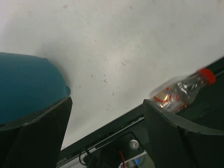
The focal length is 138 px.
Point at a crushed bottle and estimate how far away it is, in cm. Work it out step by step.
Pixel: (178, 93)
Edge pixels: (177, 81), (193, 101)
Size in the image = sqrt((193 - 177)**2 + (101 - 81)**2) = 26 px
Real size ~ 5.5 cm
Depth = focal length * real size / size in the image = 138 * 5.5 / 26 = 29.2 cm
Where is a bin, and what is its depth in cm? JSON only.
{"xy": [28, 84], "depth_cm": 27.4}
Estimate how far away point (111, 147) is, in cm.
41.1
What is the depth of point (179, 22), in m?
0.312
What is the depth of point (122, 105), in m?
0.388
